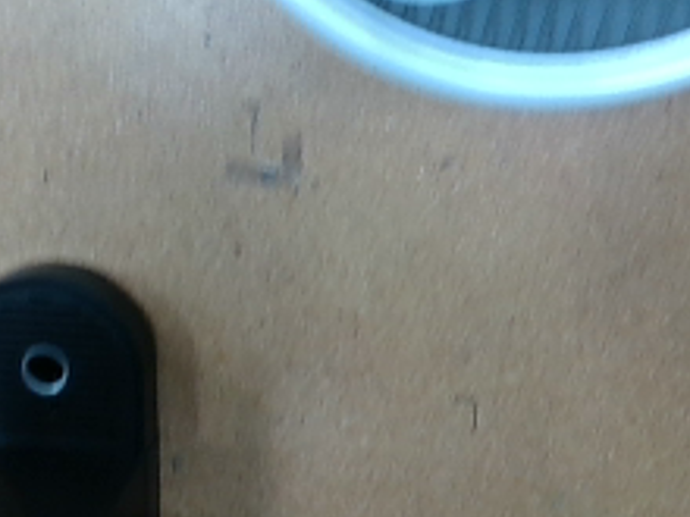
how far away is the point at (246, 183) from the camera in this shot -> ~0.562 m
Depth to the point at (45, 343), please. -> ~0.570 m
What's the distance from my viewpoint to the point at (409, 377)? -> ~0.590 m
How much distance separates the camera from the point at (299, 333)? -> ~0.587 m
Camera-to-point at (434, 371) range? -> ~0.587 m
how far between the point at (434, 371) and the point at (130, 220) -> ~0.205 m
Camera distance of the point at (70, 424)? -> ~0.585 m
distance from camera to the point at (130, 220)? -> ~0.575 m
